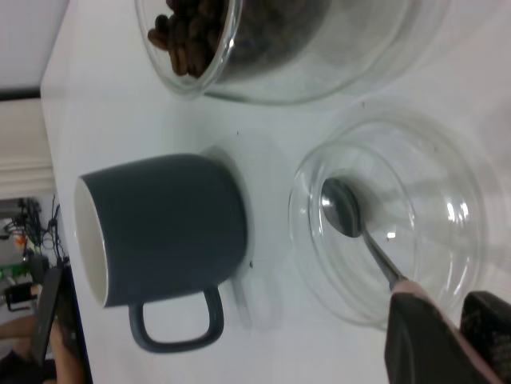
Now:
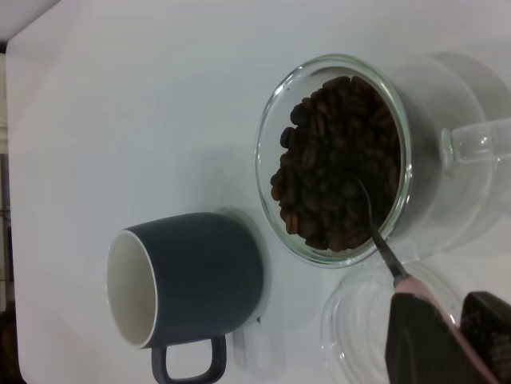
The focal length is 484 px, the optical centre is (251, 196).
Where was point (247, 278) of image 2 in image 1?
[222, 211]
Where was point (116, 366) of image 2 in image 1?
[155, 369]
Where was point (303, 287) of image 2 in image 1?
[281, 206]
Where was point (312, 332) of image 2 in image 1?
[299, 256]
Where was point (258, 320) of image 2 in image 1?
[250, 265]
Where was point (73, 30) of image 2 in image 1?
[73, 39]
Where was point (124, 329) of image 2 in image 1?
[95, 290]
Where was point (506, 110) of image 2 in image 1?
out of view
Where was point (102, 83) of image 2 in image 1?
[98, 78]
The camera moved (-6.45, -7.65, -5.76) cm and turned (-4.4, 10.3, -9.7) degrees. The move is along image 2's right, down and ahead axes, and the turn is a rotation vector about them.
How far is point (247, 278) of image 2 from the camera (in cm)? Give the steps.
Match in image 1: (222, 211)
Lens distortion: small
Without the rotation = (222, 211) rotated by (4.4, -10.3, 9.7) degrees = (134, 161)
Parallax in y = 161 - 278 = -117 px
Pixels from centre = 161 - 196 = -35 px
Depth = (focal length × move down - pixels from centre × move ahead) / parallax = (484 × (-7.65) - (-35) × (-5.76)) / (-117) = (-3702.6 - 201.6) / (-117) = -3904.2 / (-117) = 33.4 cm
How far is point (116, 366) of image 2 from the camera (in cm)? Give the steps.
Match in image 1: (155, 369)
Lens distortion: small
Without the rotation = (155, 369) rotated by (4.4, -10.3, 9.7) degrees = (38, 310)
Parallax in x = 38 - 116 = -78 px
Pixels from centre = 38 - 251 = -213 px
Depth = (focal length × move right - pixels from centre × move ahead) / parallax = (484 × (-6.45) - (-213) × (-5.76)) / (-78) = (-3121.8 - 1226.88) / (-78) = -4348.68 / (-78) = 55.8 cm
